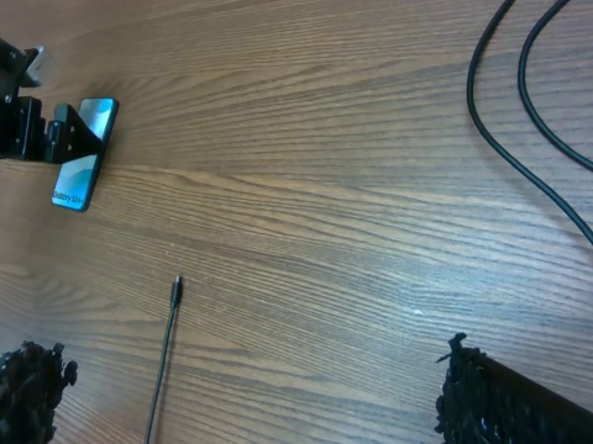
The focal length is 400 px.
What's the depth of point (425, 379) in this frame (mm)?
304 millimetres

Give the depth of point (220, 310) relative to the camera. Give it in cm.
38.6 centimetres

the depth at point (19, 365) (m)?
0.073 metres

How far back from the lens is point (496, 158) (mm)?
317 millimetres

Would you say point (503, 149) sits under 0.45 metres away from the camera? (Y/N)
Y

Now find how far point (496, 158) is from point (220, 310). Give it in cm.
27.0 centimetres

